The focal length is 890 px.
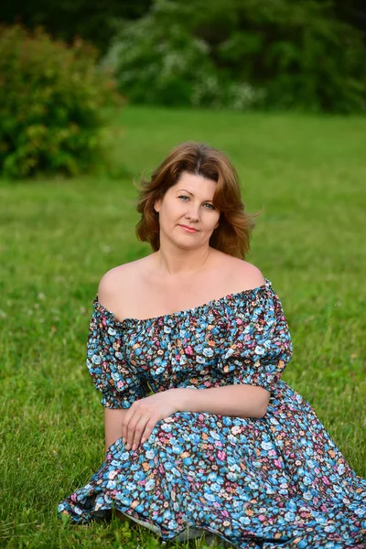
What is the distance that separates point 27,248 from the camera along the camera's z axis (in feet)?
25.1

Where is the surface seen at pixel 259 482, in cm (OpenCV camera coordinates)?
(25, 69, 296)

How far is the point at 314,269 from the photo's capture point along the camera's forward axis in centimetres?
722

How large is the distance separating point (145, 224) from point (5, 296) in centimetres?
271

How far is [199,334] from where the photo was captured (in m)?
3.20

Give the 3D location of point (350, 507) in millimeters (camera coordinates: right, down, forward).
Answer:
(577, 800, 3055)

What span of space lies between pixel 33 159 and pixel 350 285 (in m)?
6.21

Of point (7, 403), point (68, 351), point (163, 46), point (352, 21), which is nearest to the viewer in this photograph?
point (7, 403)

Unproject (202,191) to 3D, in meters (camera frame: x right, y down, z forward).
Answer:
(0.07, -0.31, 3.29)

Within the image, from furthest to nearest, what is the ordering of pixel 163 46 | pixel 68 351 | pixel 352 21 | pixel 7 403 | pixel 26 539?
pixel 352 21
pixel 163 46
pixel 68 351
pixel 7 403
pixel 26 539

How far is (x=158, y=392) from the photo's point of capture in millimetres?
3336

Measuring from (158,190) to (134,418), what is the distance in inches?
37.0

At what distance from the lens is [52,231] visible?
8484 mm

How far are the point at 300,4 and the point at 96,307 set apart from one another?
26.5 m

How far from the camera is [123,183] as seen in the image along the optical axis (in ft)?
39.4

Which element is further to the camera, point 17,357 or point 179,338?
point 17,357

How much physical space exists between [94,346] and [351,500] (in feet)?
3.60

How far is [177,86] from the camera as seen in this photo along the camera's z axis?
25484mm

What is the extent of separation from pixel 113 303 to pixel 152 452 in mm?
675

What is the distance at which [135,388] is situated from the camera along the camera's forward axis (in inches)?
133

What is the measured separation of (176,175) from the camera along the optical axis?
10.9 ft

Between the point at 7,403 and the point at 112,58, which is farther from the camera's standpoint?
the point at 112,58

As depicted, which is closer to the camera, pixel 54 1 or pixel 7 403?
pixel 7 403
